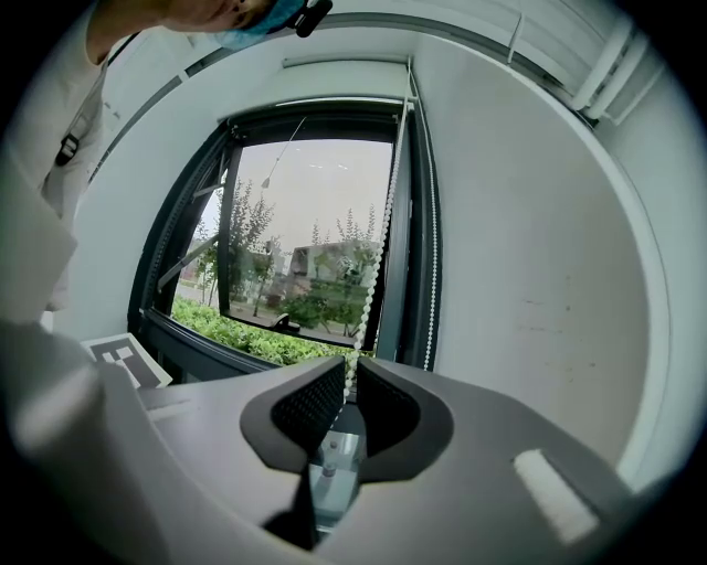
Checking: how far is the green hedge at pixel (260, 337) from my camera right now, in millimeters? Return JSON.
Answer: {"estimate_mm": 725}
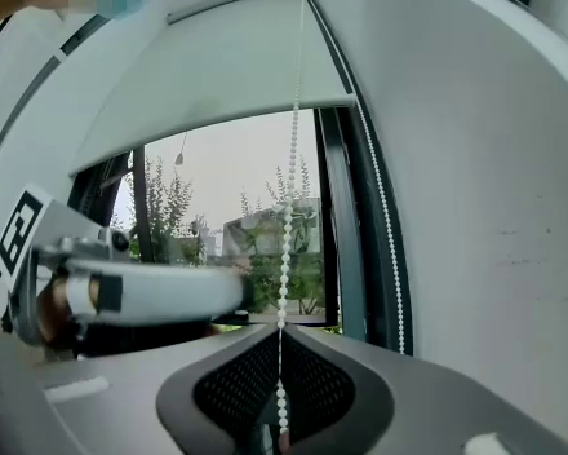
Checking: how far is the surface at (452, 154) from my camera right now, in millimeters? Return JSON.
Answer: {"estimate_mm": 122}
